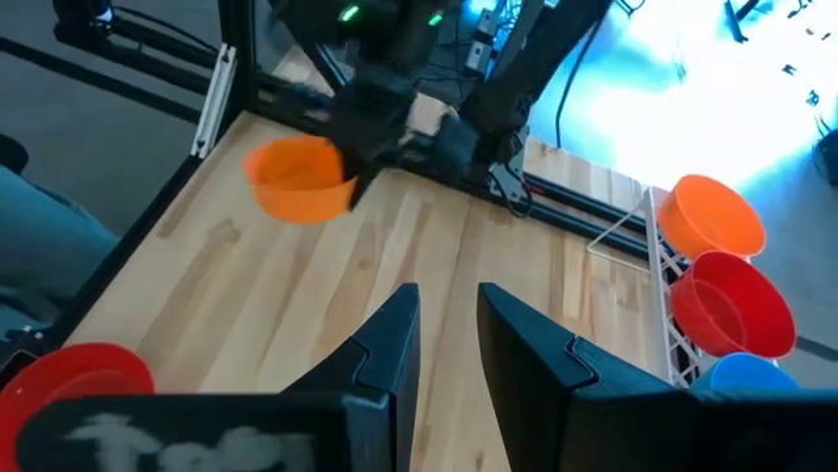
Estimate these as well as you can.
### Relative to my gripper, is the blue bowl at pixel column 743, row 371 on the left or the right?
right

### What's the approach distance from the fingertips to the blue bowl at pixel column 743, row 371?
23.2 cm

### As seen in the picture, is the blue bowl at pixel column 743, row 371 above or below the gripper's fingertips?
below

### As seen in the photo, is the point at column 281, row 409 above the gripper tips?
no

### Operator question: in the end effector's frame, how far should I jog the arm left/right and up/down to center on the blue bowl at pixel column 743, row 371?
right 29.6 cm and down 20.5 cm

